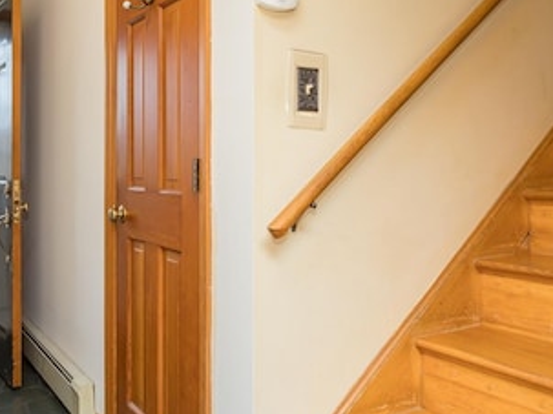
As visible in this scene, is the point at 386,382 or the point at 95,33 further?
the point at 95,33

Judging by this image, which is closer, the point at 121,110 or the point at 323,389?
the point at 323,389

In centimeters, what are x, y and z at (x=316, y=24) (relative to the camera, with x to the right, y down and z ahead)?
(10, -49, 155)

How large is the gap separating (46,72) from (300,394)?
2190 millimetres

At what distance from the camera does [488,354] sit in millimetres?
1677

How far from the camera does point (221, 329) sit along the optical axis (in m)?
1.59

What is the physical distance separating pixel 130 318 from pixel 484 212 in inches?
50.8

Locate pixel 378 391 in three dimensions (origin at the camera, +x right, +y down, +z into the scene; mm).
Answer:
(278, 526, 1734)

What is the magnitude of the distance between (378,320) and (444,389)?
0.26 metres

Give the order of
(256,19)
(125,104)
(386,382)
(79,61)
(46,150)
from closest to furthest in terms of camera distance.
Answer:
(256,19) → (386,382) → (125,104) → (79,61) → (46,150)

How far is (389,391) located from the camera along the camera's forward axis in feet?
5.78

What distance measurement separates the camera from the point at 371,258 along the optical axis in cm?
172

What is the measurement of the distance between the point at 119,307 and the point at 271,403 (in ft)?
2.87

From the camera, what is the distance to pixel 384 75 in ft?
5.63

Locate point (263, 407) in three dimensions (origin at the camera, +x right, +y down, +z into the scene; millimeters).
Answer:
(-43, 516, 1505)

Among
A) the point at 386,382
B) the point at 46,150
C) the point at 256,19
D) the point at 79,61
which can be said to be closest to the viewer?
the point at 256,19

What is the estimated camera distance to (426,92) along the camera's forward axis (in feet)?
5.99

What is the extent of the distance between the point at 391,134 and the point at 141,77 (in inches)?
34.6

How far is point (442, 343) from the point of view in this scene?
1769mm

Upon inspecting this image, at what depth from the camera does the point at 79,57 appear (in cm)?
246

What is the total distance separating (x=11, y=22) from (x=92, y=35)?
2.18 feet

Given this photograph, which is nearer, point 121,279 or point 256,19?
point 256,19

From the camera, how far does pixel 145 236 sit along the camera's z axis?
1964mm
